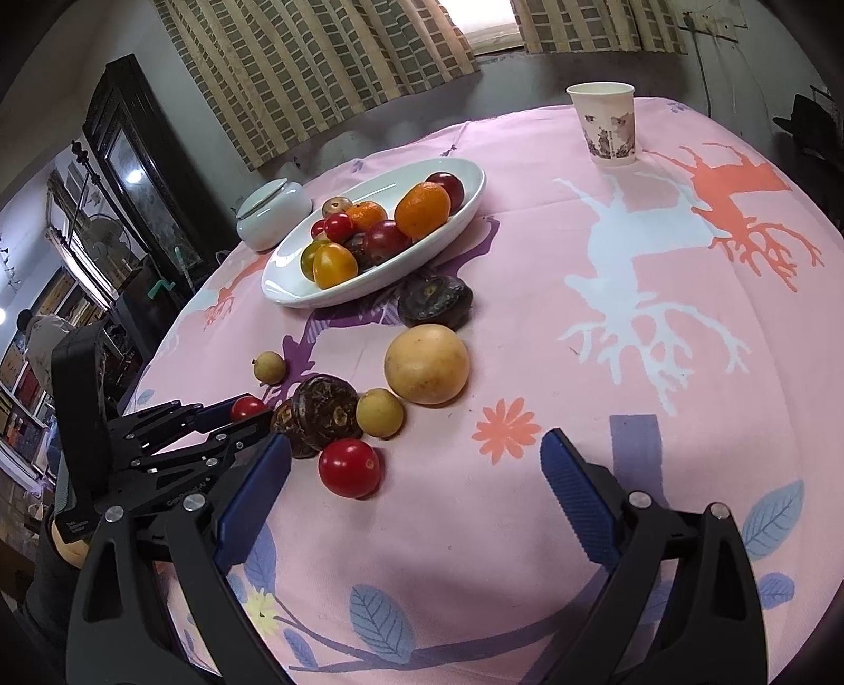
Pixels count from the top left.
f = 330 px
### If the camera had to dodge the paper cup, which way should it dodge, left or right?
Left

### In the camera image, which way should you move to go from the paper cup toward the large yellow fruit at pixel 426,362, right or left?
Left

